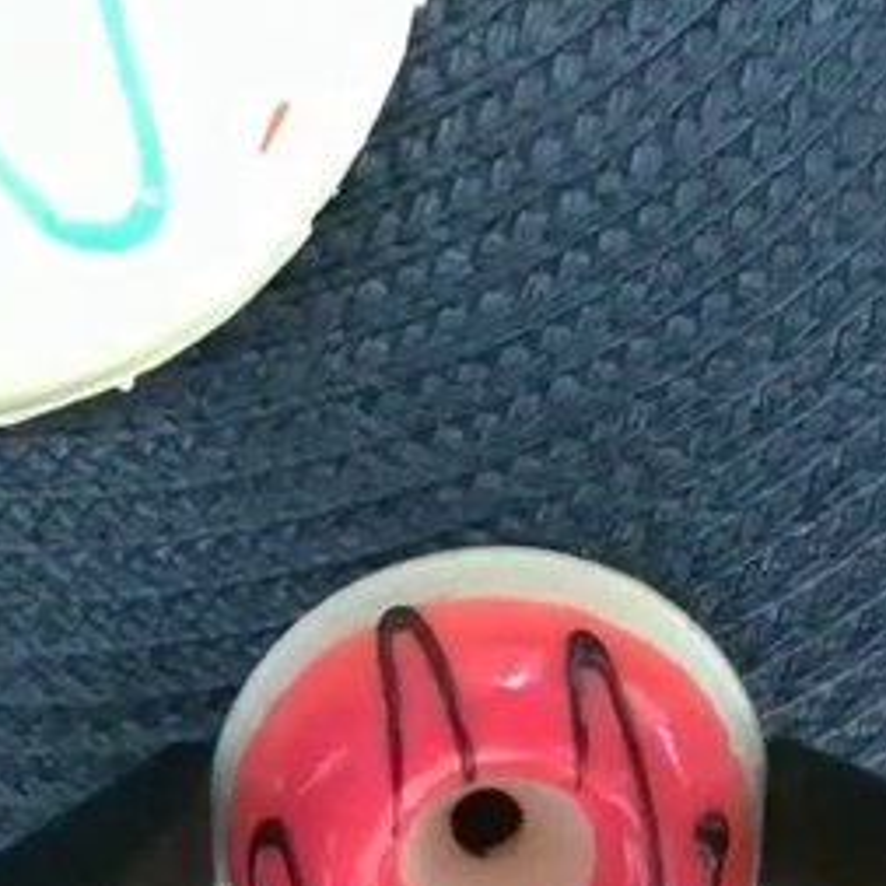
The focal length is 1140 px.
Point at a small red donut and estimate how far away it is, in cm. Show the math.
Location: (488, 786)
Opposite edges: (218, 819), (758, 819)
Span in pixels = 758 - 218 = 540 px
Real span ~ 4.4 cm
Depth = focal length * real span / span in pixels = 1140 * 4.4 / 540 = 9.3 cm
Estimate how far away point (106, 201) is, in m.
0.07
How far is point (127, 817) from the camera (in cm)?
8.7
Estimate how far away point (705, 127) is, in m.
0.10
